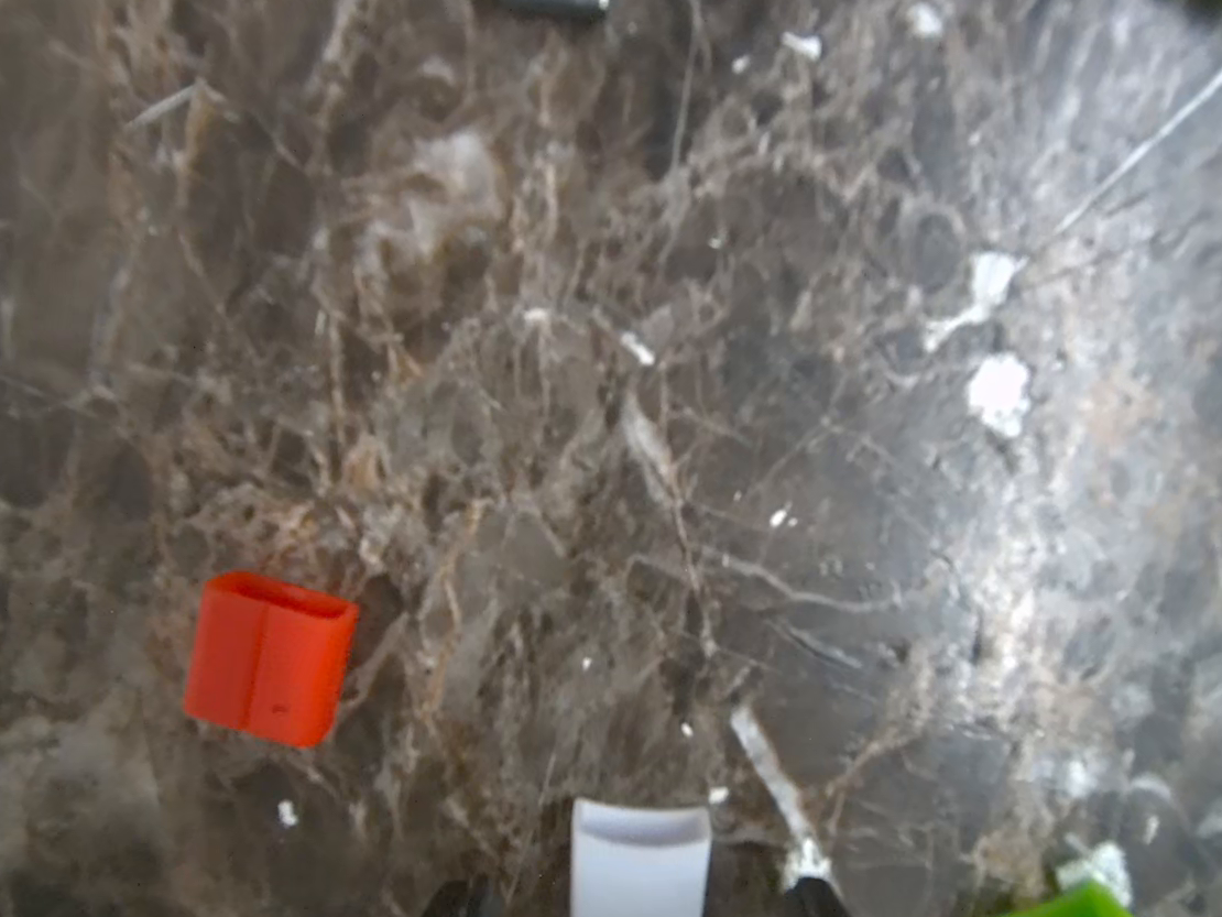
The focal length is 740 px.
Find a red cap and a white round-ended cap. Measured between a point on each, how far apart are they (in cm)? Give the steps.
Red cap: at (271, 662), depth ≈ 8.8 cm
White round-ended cap: at (634, 909), depth ≈ 9.2 cm
Gap in the image plane ≈ 5.2 cm
Depth gap = 9.2 - 8.8 = 0.4 cm
Distance = sqrt(gap in the image plane^2 + depth gap^2) = sqrt(5.2^2 + 0.4^2) = 5.2 cm
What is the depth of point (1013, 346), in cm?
8.9
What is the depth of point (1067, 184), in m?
0.09
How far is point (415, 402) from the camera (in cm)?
9.1
